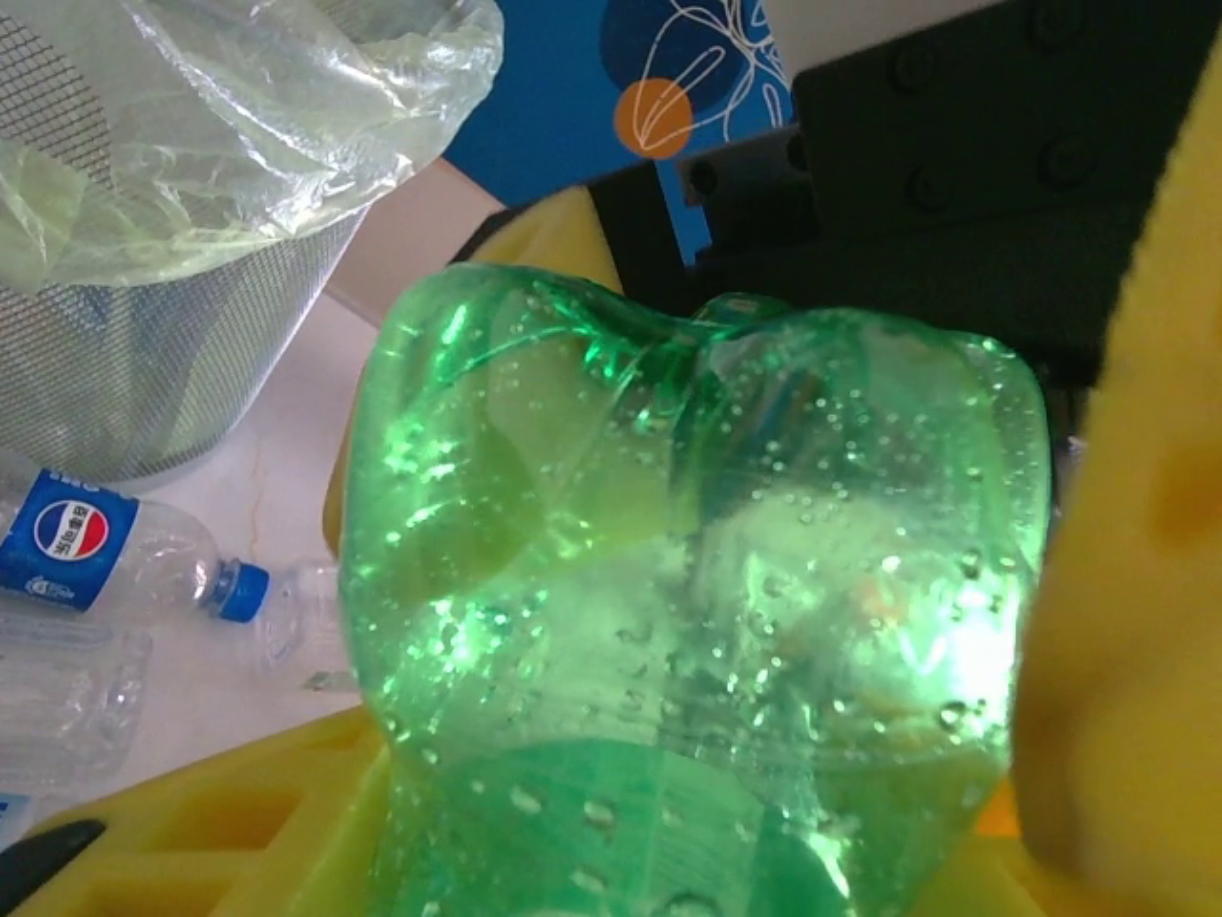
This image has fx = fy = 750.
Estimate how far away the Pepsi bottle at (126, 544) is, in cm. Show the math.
Actual size ~ 5.3 cm
Edges: (102, 617), (141, 503)
Size in the image = sqrt((141 - 102)**2 + (617 - 503)**2) = 120 px
Depth = focal length * actual size / size in the image = 750 * 5.3 / 120 = 33.1 cm
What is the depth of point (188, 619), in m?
0.383
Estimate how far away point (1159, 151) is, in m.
0.083
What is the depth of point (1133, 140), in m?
0.084
